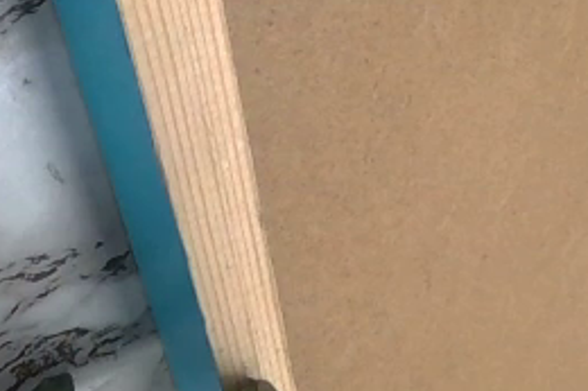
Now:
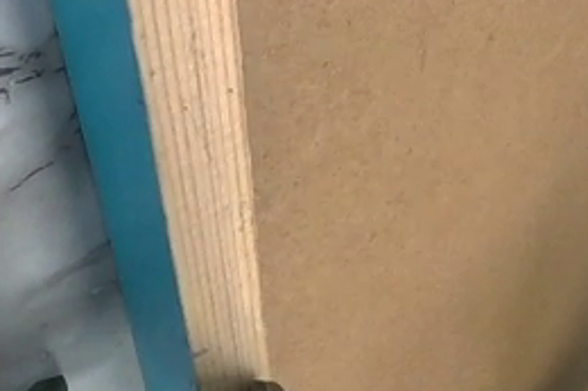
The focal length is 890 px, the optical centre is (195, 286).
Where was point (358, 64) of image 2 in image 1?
[378, 292]
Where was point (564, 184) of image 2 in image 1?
[572, 344]
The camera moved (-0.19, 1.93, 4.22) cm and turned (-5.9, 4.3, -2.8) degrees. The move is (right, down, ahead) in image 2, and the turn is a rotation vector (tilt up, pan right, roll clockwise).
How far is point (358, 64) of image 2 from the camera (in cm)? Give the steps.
Match in image 1: (378, 292)
Lens distortion: small
Corrected for the turn = (378, 292) rotated by (5.9, -4.3, 2.8) degrees = (312, 208)
Disparity in y = 208 - 64 = 144 px
Pixels from centre = 208 - 286 = -78 px
Depth = (focal length * move down - pixels from centre * move ahead) / disparity = (890 * 1.93 - (-78) * 4.22) / 144 = (1717.7 - (-329.16)) / 144 = 2046.86 / 144 = 14.2 cm
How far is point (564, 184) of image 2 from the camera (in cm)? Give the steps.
Match in image 1: (572, 344)
Lens distortion: small
Corrected for the turn = (572, 344) rotated by (5.9, -4.3, 2.8) degrees = (494, 268)
Disparity in y = 268 - 184 = 84 px
Pixels from centre = 268 - 286 = -18 px
Depth = (focal length * move down - pixels from centre * move ahead) / disparity = (890 * 1.93 - (-18) * 4.22) / 84 = (1717.7 - (-75.96)) / 84 = 1793.66 / 84 = 21.4 cm
